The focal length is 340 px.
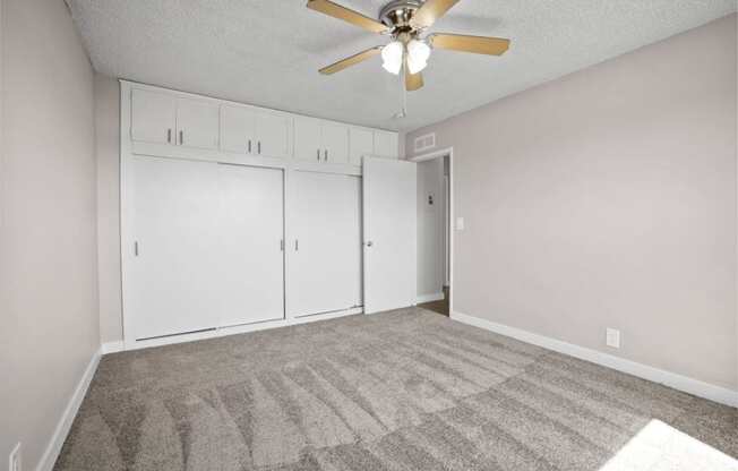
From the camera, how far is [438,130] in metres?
4.21

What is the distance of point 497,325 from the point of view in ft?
11.6

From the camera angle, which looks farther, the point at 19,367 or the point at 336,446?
the point at 336,446

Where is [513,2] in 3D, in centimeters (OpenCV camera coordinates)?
(84, -136, 198)

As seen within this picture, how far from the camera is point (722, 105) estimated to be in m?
2.12

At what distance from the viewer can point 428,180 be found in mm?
5016

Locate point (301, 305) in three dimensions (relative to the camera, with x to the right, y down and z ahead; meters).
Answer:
(-0.79, 0.81, 3.96)

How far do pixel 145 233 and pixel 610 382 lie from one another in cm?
398

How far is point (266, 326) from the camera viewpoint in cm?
372

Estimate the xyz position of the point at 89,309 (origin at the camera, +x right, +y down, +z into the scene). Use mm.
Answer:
(-2114, 562, 2566)

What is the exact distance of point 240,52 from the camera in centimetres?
252

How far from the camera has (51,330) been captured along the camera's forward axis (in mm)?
1699

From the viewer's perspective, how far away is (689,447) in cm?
171

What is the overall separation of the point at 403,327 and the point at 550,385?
1.62 metres

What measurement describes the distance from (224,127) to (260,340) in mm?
2183

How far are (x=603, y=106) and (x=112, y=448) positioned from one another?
389cm

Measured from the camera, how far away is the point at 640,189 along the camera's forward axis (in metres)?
2.48

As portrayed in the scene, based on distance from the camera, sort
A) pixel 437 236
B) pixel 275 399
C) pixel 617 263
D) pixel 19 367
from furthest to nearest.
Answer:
pixel 437 236, pixel 617 263, pixel 275 399, pixel 19 367

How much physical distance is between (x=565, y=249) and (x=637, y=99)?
125 cm

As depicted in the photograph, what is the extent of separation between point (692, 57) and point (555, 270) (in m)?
1.75

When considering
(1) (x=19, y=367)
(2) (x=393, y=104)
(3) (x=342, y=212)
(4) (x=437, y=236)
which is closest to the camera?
(1) (x=19, y=367)

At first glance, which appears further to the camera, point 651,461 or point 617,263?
point 617,263

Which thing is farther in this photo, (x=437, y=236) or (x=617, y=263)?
(x=437, y=236)
